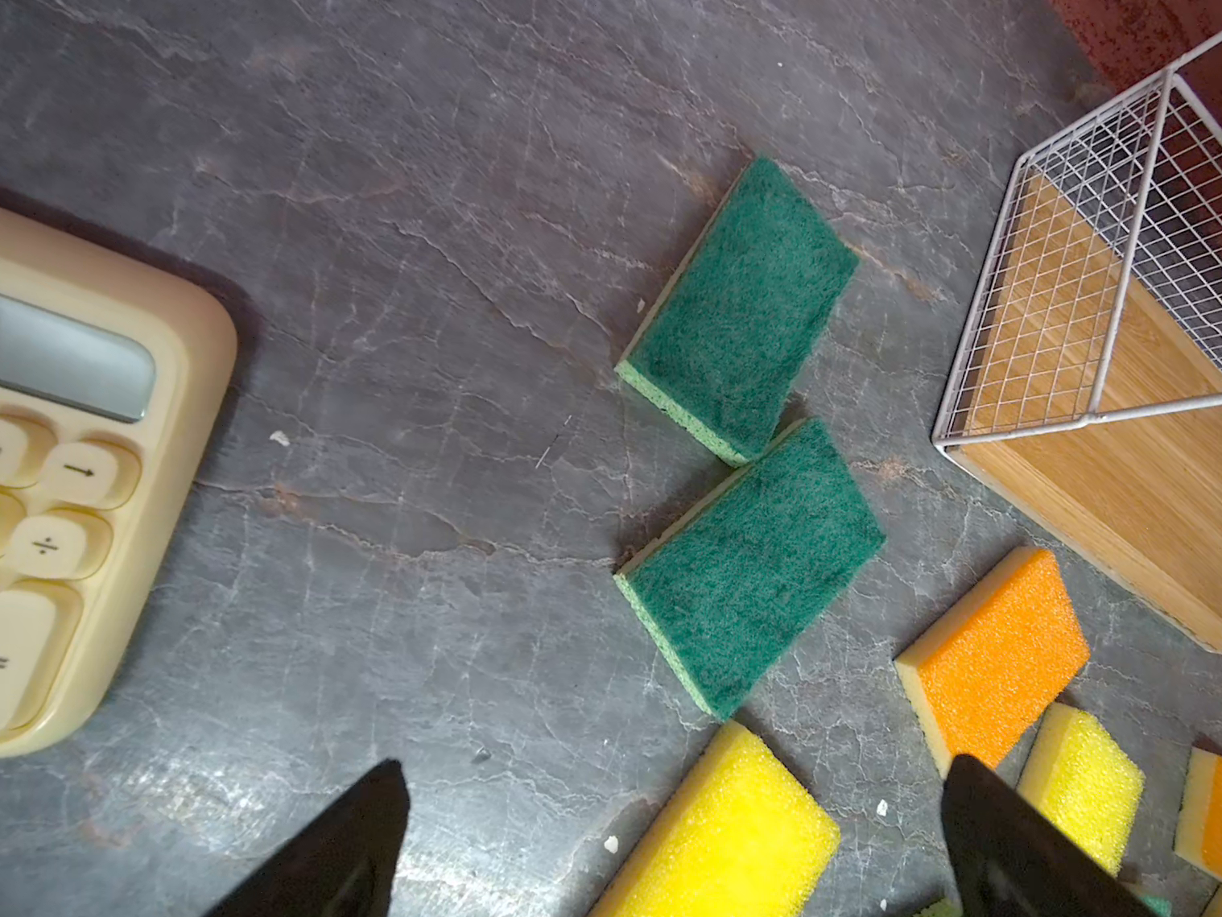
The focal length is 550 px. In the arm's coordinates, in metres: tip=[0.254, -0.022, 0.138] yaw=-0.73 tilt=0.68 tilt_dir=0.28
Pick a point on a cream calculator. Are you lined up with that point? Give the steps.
Cream calculator: pixel (33, 468)
Where the gripper would land if lowered straight down: (535, 649)
Offset right in the picture ≈ -0.136 m
Offset up in the picture ≈ 0.059 m
Picture right, in the arm's axes = (cos(yaw), sin(yaw)) = (cos(-0.73), sin(-0.73)) = (0.745, -0.667)
Picture up, in the arm's axes = (-sin(yaw), cos(yaw)) = (0.667, 0.745)
Move = offset right × picture right + offset up × picture up = -0.136 × (0.745, -0.667) + 0.059 × (0.667, 0.745) = (-0.062, 0.135) m
Goal = tip + move = (0.254, -0.022) + (-0.062, 0.135) = (0.192, 0.113) m
Distance to move = √((-0.062)² + 0.135²) = 0.149 m
Lined up (within 0.02 m)? 0.149 ≥ 0.02, so no
